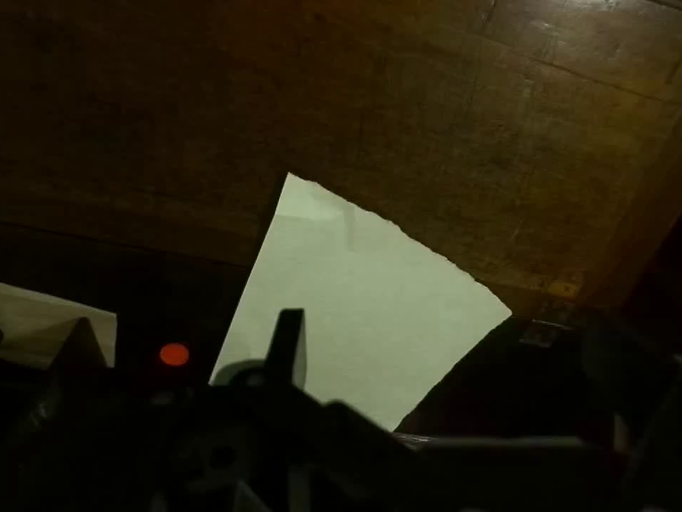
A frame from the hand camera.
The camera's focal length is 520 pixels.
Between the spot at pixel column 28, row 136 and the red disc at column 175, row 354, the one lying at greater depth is the red disc at column 175, row 354.
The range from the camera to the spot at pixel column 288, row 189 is 51.3 cm.
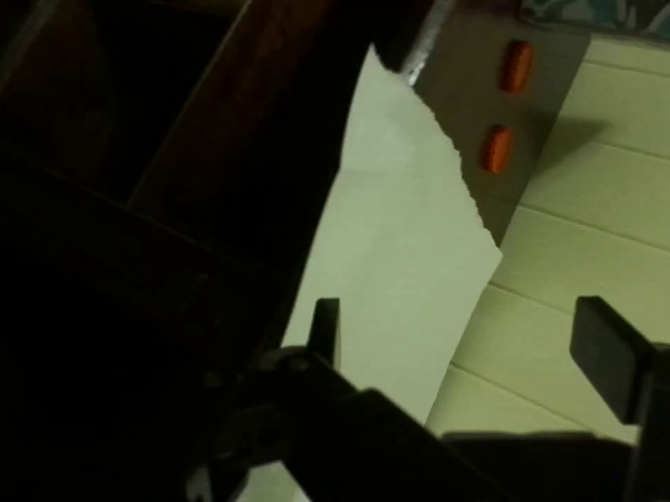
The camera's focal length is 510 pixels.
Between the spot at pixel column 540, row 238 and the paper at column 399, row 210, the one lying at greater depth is the spot at pixel column 540, row 238.
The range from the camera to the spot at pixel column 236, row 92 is 29.0 cm.
